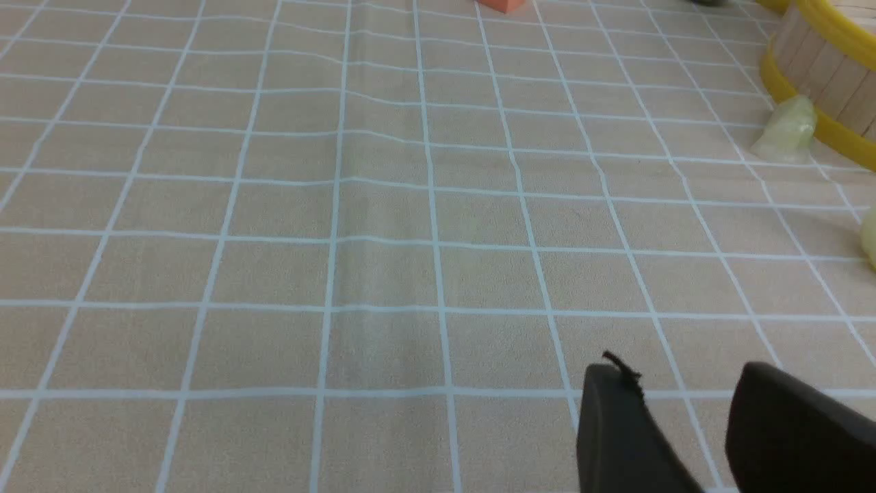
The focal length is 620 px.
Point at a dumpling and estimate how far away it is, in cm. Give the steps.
Pixel: (788, 130)
Edge pixels: (769, 119), (810, 143)
Span in the image = sqrt((810 - 769)**2 + (143 - 119)**2) = 48 px
True span ~ 2.8 cm
Depth = focal length * true span / span in the image = 620 * 2.8 / 48 = 36.2 cm
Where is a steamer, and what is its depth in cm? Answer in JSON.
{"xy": [820, 61], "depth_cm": 38.7}
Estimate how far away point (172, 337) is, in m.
0.237
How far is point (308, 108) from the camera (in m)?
0.350
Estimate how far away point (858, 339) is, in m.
0.279
